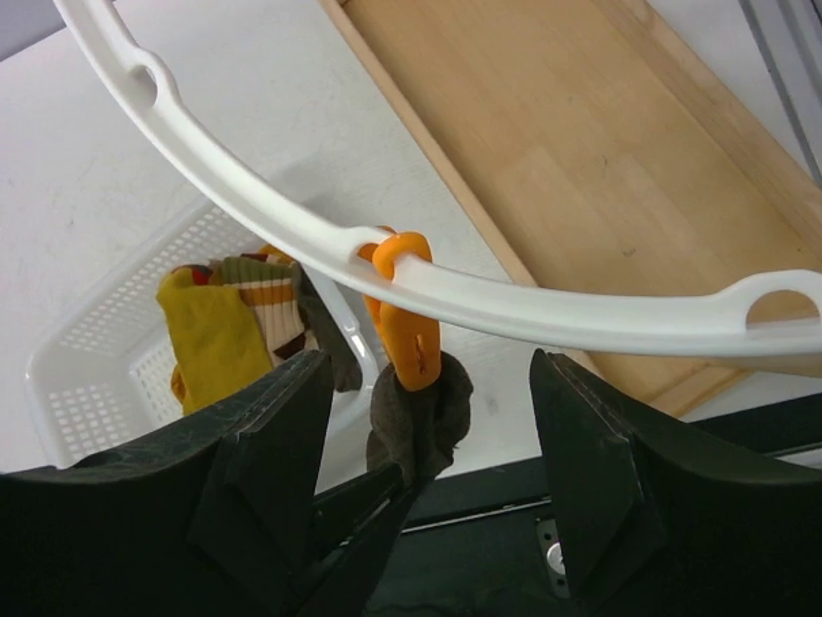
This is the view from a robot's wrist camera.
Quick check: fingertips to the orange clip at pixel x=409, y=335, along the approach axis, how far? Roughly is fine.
approximately 0.01 meters
